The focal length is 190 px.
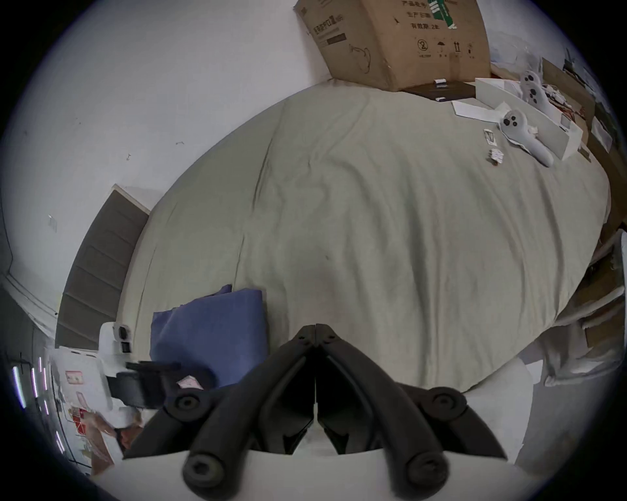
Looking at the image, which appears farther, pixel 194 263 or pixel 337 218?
pixel 194 263

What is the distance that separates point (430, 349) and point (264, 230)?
0.257m

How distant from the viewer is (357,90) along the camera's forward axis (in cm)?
45.4

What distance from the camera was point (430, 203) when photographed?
0.183 m

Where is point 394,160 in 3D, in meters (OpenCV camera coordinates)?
(0.118, -0.132, 0.235)

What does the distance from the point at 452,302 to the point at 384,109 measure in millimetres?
424

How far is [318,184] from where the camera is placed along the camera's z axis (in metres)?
0.274

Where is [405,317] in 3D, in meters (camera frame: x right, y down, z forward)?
(0.081, 0.059, 0.145)

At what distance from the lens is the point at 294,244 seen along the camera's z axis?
23.7cm

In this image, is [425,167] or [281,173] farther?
[281,173]

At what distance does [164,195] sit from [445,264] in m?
1.417

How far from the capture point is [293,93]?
76.3 cm

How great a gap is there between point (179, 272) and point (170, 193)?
2.620ft

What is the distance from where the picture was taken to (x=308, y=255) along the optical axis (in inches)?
8.62

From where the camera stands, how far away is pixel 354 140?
0.298 m

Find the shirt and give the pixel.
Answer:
(211, 336)

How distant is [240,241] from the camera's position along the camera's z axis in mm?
287

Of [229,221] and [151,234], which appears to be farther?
[151,234]
